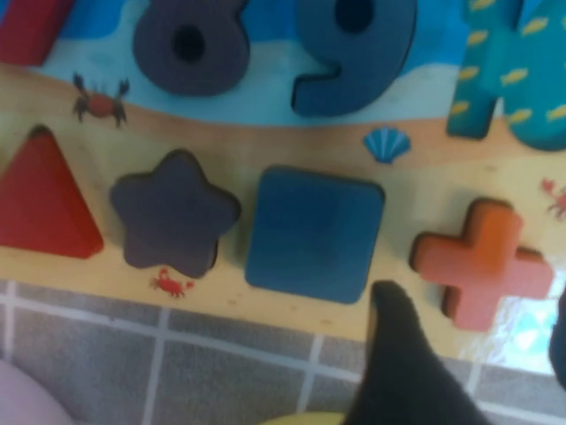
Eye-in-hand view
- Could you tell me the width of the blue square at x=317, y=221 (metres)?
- Just about 0.033 metres.
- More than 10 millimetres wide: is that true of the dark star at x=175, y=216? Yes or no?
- Yes
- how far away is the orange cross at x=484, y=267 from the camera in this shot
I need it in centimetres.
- Around 14.3 centimetres.
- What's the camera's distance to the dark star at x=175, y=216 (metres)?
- Around 0.143 metres.
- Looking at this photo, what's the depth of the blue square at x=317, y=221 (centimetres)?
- Depth: 14.1 centimetres.
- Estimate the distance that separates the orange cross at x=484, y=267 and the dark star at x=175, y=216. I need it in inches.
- They're about 3.3 inches apart.
